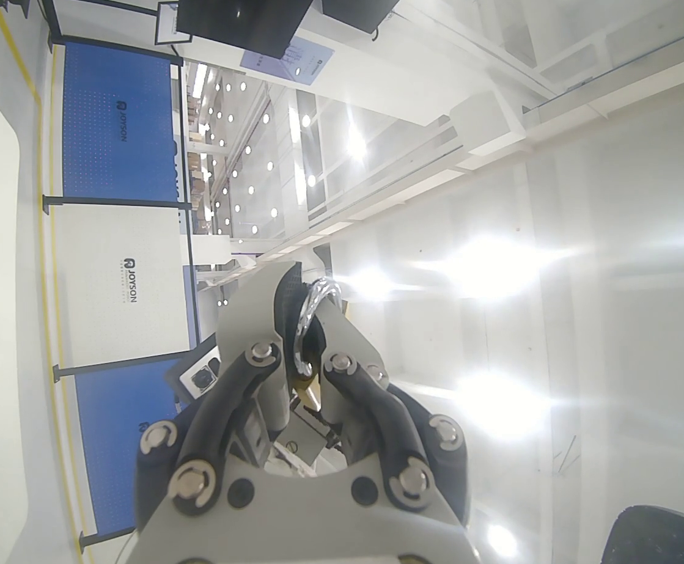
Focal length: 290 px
The camera sees the surface at (x=340, y=30) at a depth of 2.9 m.
The surface at (x=413, y=281) is at a depth of 4.7 m.
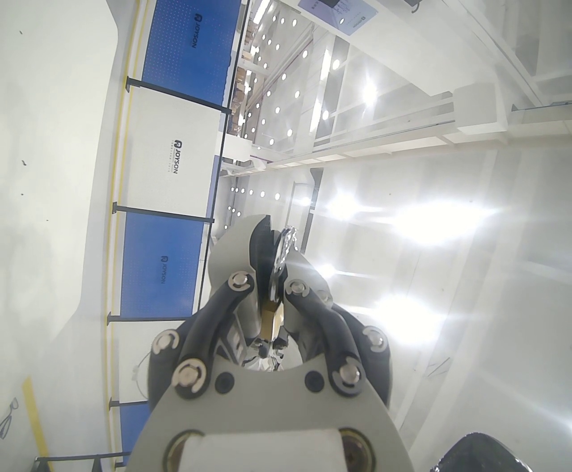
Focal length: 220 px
The camera sees the surface at (x=183, y=182) at a depth of 2.7 m.
The surface at (x=194, y=240) is at a depth of 3.0 m.
